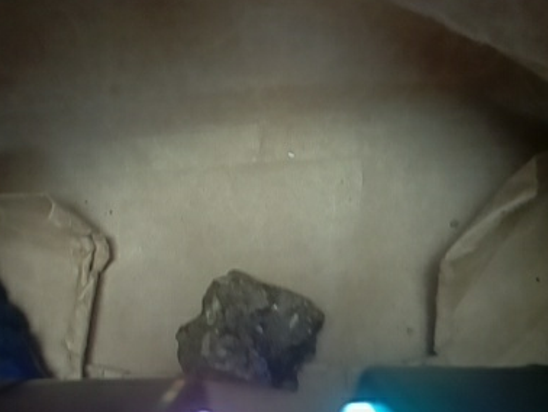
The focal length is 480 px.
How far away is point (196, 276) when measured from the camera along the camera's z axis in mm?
141

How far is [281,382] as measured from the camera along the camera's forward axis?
13.7 cm

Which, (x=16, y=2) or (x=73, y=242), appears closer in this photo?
(x=16, y=2)

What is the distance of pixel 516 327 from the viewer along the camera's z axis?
14.0cm

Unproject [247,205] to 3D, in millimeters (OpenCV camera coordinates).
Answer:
(-8, 0, 143)

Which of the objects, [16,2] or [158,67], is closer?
[16,2]

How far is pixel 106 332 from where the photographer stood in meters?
0.138

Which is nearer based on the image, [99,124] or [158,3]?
[158,3]

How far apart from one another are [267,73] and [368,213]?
1.97 inches

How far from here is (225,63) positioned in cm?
13.2

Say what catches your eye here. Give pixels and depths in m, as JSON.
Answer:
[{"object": "rock", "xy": [248, 330], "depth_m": 0.138}, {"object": "brown paper bag", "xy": [297, 177], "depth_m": 0.144}]

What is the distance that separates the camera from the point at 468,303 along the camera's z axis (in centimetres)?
13.8

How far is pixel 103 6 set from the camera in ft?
0.371

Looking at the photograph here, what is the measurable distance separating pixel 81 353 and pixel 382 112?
0.113 meters

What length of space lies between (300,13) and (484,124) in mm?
64

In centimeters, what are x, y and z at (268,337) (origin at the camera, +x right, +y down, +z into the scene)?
(-0.1, 3.8, 13.8)

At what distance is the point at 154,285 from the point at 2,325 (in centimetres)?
4.3

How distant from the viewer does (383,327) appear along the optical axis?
0.466ft
